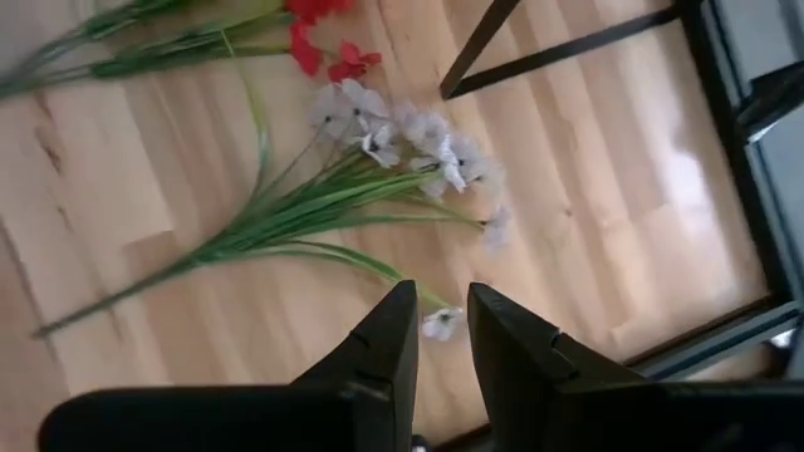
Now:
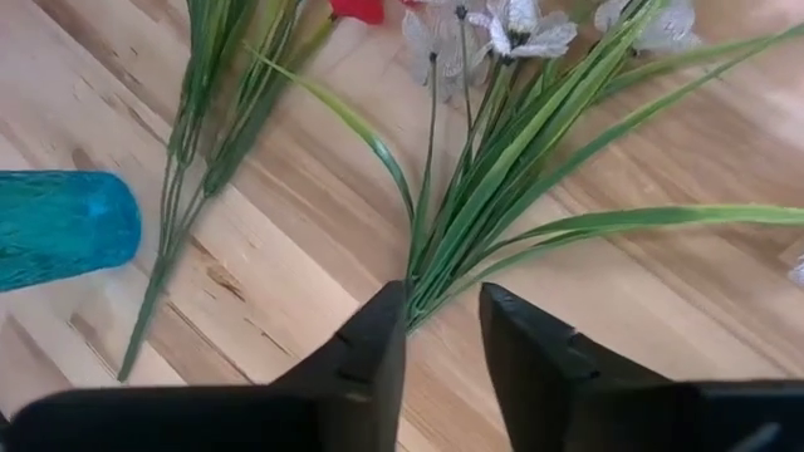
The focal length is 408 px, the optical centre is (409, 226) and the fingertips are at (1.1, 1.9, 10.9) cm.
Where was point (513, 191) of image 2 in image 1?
[324, 216]
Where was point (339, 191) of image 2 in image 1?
[211, 148]
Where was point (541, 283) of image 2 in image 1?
[302, 276]
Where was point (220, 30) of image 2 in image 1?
out of view
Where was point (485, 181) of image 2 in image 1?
[314, 201]
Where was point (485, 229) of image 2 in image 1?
[295, 228]
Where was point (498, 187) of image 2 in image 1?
[318, 209]
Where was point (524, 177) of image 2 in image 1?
[334, 212]
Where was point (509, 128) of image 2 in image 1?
[343, 182]
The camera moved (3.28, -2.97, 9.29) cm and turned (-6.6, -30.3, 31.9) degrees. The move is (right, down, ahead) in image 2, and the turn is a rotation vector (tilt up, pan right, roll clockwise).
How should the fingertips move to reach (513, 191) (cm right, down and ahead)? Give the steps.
In image 1: (324, 216)
Lens distortion: small
Corrected for the turn = (324, 216) rotated by (6.6, 30.3, -31.9) degrees = (529, 156)
Disparity in y = 156 - 191 = -35 px
Pixels from centre = 156 - 226 = -70 px
Depth = (focal length * move down - pixels from centre * move ahead) / disparity = (408 * (-2.97) - (-70) * 9.29) / (-35) = (-1211.76 - (-650.3)) / (-35) = -561.46 / (-35) = 16.0 cm
Right of the camera = (x - centre x) * depth / focal length = (513 - 409) * 16.0 / 408 = 4.1 cm
Down from the camera = (y - centre y) * depth / focal length = (191 - 226) * 16.0 / 408 = -1.4 cm
From the fingertips = (right, down, depth) - fingertips = (4.1, -1.4, 16.0) - (1.1, 1.9, 10.9) = (3.0, -3.3, 5.1) cm
Between the fingers? no
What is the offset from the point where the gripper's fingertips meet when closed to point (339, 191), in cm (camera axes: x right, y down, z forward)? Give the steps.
In image 1: (211, 148)
Lens distortion: small
Corrected for the turn = (211, 148) rotated by (6.6, 30.3, -31.9) degrees = (408, 162)
Disparity in x = 408 - 339 = 69 px
Pixels from centre = 408 - 409 = -1 px
Depth = (focal length * move right - pixels from centre * move ahead) / disparity = (408 * 3.28 - (-1) * 9.29) / 69 = (1338.24 - (-9.29)) / 69 = 1347.53 / 69 = 19.5 cm
Right of the camera = (x - centre x) * depth / focal length = (339 - 409) * 19.5 / 408 = -3.3 cm
Down from the camera = (y - centre y) * depth / focal length = (191 - 226) * 19.5 / 408 = -1.7 cm
From the fingertips = (right, down, depth) - fingertips = (-3.3, -1.7, 19.5) - (1.1, 1.9, 10.9) = (-4.4, -3.6, 8.6) cm
Between the fingers? no
